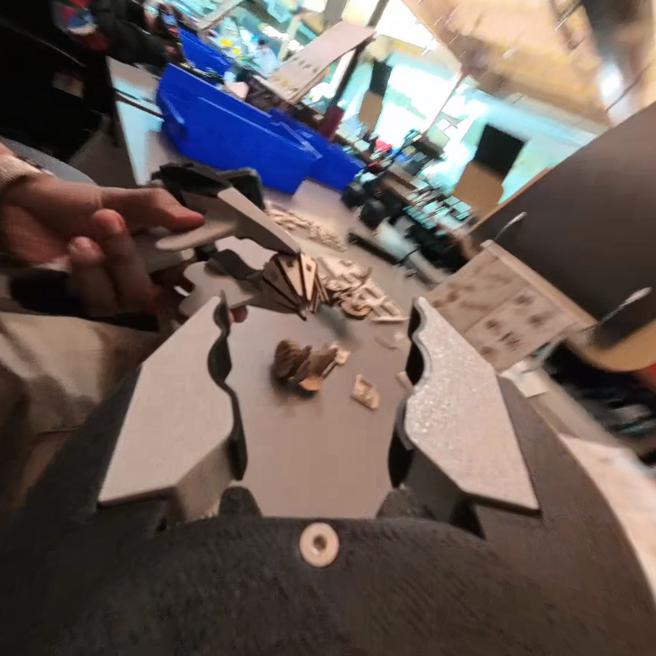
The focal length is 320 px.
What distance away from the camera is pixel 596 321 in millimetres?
472

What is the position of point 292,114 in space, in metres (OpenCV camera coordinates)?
(-0.124, -0.719, 1.060)

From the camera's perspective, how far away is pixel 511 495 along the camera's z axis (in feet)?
0.20

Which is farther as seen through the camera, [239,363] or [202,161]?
[202,161]

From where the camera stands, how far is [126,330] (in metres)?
0.35

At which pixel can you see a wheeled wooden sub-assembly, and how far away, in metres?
[303,362], 0.282 metres

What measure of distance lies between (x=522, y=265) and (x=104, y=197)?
22.79 inches

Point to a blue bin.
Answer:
(236, 134)

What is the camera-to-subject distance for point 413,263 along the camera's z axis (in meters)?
0.87

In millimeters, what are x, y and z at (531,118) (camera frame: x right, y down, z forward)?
(2963, -3098, 4738)

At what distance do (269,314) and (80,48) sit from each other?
1003 mm

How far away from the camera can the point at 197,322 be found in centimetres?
10.8

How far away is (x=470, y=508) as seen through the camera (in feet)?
0.20

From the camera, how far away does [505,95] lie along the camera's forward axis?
483.1 centimetres

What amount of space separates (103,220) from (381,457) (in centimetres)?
26.7

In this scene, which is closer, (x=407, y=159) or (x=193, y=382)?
(x=193, y=382)

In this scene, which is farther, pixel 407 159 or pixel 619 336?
pixel 407 159

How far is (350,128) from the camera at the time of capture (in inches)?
166.15

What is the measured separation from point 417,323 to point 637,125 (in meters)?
0.75
